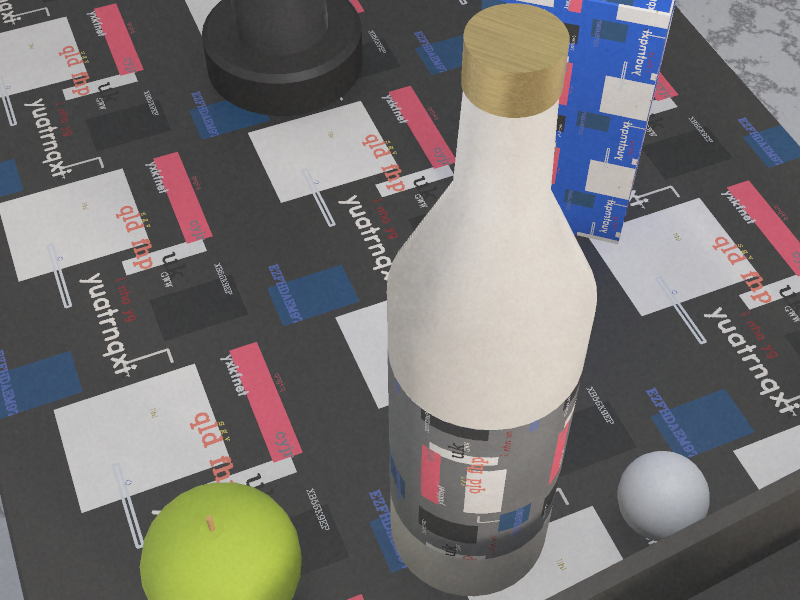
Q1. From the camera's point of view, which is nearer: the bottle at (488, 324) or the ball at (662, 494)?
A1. bottle

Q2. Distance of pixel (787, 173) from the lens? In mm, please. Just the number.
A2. 709

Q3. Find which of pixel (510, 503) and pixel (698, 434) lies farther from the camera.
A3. pixel (698, 434)

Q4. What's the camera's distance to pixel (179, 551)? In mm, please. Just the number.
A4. 488

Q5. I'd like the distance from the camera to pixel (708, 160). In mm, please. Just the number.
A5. 715

